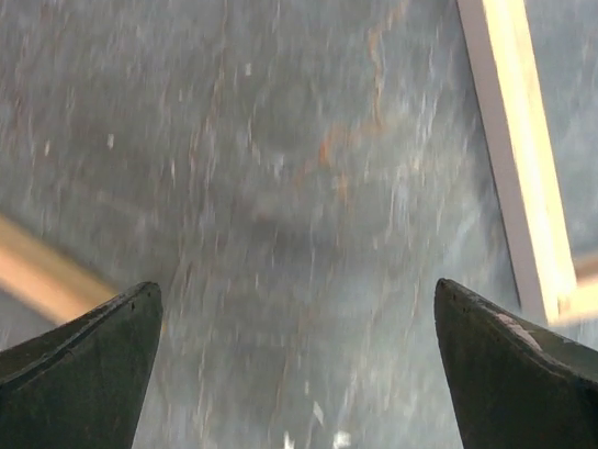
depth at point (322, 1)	191 mm.
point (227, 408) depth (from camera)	210 mm.
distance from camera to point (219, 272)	202 mm.
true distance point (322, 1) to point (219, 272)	119 mm.
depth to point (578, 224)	207 mm.
